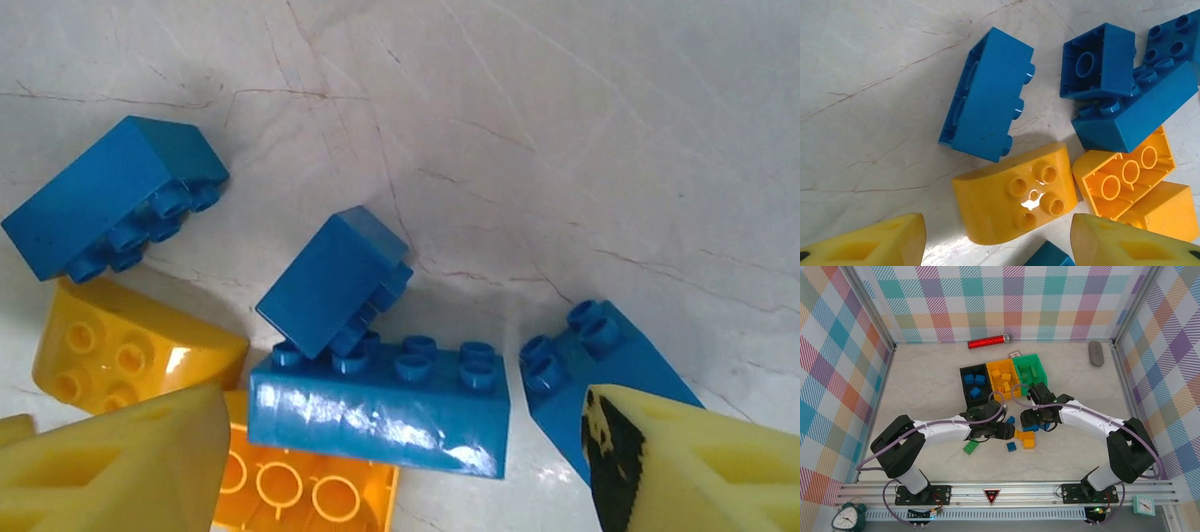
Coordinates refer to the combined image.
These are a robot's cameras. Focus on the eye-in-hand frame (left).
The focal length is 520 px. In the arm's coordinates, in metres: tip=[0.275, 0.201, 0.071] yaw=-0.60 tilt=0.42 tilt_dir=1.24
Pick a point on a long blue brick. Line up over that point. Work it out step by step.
Long blue brick: pixel (382, 406)
Where the gripper would land: (421, 347)
Error right in the image ≈ -0.009 m
Error up in the image ≈ -0.011 m
Image right, in the arm's axes = (cos(yaw), sin(yaw)) = (cos(-0.60), sin(-0.60)) = (0.825, -0.565)
Image up, in the arm's axes = (-sin(yaw), cos(yaw)) = (0.565, 0.825)
Move = error right × image right + error up × image up = -0.009 × (0.825, -0.565) + (-0.011) × (0.565, 0.825) = (-0.014, -0.004) m
New position = tip + move = (0.275, 0.201) + (-0.014, -0.004) = (0.261, 0.197) m
Length of the move = √((-0.014)² + (-0.004)²) = 0.015 m
Lined up before moving (within 0.02 m)? 0.015 < 0.02, so yes
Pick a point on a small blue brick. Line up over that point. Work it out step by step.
Small blue brick: pixel (334, 282)
Where the gripper would land: (421, 347)
Error right in the image ≈ -0.020 m
Error up in the image ≈ 0.019 m
Image right, in the arm's axes = (cos(yaw), sin(yaw)) = (cos(-0.60), sin(-0.60)) = (0.825, -0.565)
Image up, in the arm's axes = (-sin(yaw), cos(yaw)) = (0.565, 0.825)
Move = error right × image right + error up × image up = -0.020 × (0.825, -0.565) + 0.019 × (0.565, 0.825) = (-0.006, 0.027) m
New position = tip + move = (0.275, 0.201) + (-0.006, 0.027) = (0.269, 0.228) m
Length of the move = √((-0.006)² + 0.027²) = 0.028 m
Lined up before moving (within 0.02 m)? 0.028 ≥ 0.02, so no
